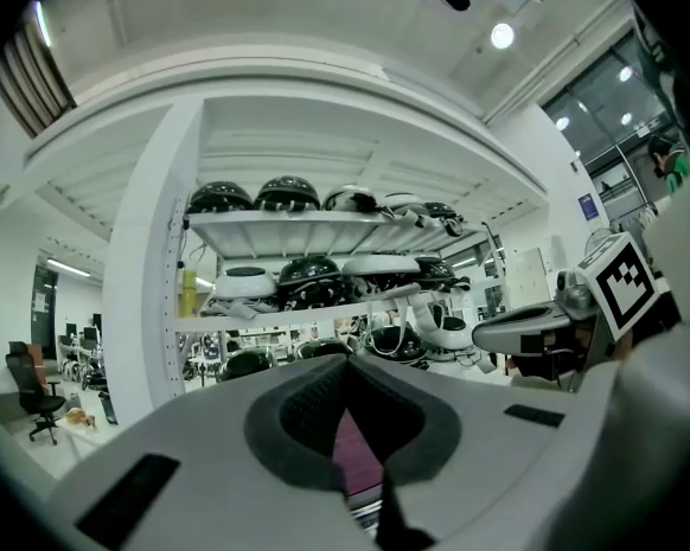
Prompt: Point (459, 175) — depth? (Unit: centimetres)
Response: 200.9 centimetres

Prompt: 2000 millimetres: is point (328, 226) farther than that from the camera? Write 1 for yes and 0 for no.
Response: 0

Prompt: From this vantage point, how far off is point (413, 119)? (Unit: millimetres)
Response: 1059 millimetres

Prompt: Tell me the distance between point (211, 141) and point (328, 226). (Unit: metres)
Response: 1.405 metres

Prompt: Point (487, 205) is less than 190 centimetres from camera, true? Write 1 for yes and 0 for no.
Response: 0

